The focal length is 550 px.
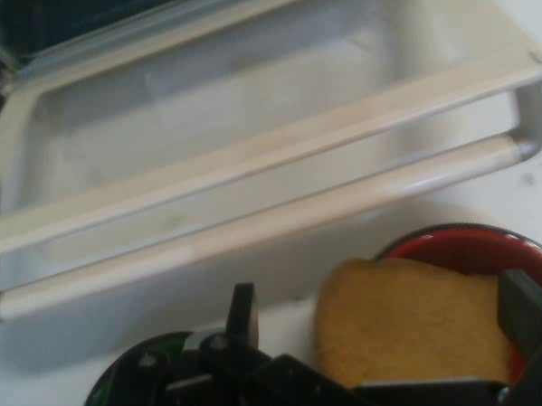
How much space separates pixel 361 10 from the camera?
0.497 meters

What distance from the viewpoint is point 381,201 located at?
0.318m

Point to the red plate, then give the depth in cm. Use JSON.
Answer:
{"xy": [473, 248], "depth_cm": 35.4}

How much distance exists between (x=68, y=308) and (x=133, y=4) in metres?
0.272

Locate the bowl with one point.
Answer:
(97, 404)

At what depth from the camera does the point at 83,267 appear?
0.359m

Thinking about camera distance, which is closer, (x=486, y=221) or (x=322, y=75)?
(x=486, y=221)

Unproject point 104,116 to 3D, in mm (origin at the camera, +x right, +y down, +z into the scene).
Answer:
(-161, -84, 532)

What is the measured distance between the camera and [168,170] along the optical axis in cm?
33.2

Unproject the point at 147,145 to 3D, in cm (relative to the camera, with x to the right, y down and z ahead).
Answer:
(-11.4, -5.4, 51.0)

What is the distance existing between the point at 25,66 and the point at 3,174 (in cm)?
15.5

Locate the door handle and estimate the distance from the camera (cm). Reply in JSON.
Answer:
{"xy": [256, 231], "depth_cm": 33.3}

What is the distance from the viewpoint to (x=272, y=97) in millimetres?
494

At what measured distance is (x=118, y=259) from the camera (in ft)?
1.153

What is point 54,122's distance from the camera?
0.525 metres

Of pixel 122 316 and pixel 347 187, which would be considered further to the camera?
pixel 122 316

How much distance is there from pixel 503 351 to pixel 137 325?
0.921ft

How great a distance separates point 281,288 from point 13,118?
254 millimetres

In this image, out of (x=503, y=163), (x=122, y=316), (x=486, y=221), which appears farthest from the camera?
(x=122, y=316)

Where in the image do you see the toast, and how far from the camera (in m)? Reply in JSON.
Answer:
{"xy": [410, 318], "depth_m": 0.328}

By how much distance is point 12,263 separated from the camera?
50.1 centimetres
